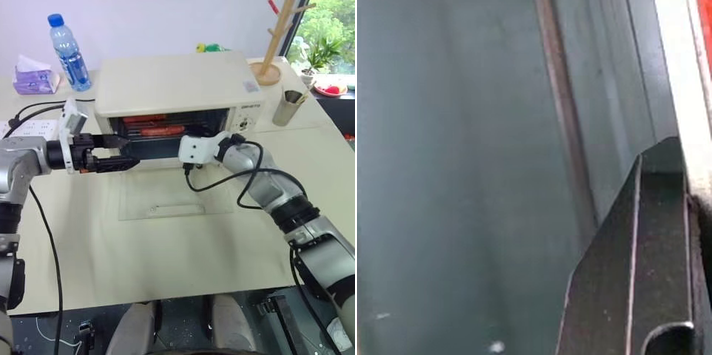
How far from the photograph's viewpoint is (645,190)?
0.247 ft

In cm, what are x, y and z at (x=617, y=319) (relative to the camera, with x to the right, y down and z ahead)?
(0.9, 1.5, 6.1)

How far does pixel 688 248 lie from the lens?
6.4cm

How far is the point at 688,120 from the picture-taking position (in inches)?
3.08

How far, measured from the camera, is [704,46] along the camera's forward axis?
81 millimetres

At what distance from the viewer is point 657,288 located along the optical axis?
0.202 ft

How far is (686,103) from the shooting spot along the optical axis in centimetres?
7.9

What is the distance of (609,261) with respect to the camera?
0.07 m

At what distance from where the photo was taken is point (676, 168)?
7.9 cm

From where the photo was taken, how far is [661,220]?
69 millimetres
